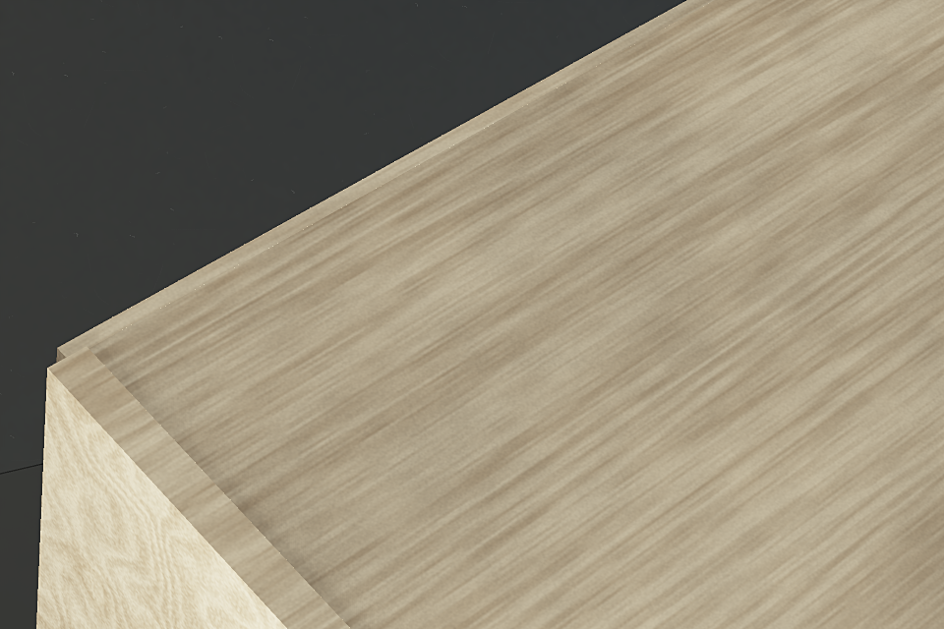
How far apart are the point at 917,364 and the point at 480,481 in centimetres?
11.2

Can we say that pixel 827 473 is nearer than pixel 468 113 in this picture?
Yes

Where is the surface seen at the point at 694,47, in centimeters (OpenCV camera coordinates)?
(5.6, -6.8, 60.7)

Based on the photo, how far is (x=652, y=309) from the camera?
0.550m

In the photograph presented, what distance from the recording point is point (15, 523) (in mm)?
898

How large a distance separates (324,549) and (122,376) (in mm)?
60

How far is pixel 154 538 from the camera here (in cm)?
51.0

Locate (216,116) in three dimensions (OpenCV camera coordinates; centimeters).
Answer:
(-23.3, -18.1, 219.2)

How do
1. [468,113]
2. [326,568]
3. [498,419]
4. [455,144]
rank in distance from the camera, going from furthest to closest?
[468,113] > [455,144] > [498,419] > [326,568]

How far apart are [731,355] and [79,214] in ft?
5.255

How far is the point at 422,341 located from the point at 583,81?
0.096 m

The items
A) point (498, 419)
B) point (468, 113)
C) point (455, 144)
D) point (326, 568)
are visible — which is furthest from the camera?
point (468, 113)

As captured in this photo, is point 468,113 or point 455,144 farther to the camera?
point 468,113

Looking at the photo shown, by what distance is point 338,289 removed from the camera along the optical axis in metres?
0.538

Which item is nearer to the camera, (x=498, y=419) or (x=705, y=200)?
(x=498, y=419)

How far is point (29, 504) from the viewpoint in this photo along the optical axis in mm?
904

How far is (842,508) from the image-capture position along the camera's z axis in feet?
1.714

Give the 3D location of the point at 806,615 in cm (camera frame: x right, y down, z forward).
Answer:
(7.0, 6.3, 50.3)

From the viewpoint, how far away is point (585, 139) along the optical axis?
1.905ft

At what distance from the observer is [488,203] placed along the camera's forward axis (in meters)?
0.562

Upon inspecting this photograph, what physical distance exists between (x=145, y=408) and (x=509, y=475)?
0.259 feet

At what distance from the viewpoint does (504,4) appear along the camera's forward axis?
7.707 feet

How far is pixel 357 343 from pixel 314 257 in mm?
26
